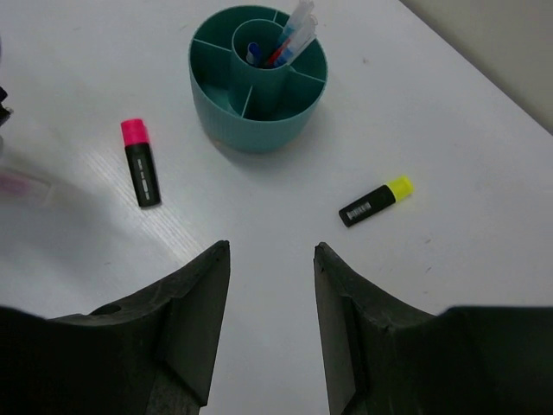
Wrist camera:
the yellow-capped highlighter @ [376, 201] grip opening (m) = 0.027
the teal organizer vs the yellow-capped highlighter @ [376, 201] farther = yellow-capped highlighter
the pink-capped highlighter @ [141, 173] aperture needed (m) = 0.028
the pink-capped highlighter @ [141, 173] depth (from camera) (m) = 0.382
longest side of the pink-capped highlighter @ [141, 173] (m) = 0.107
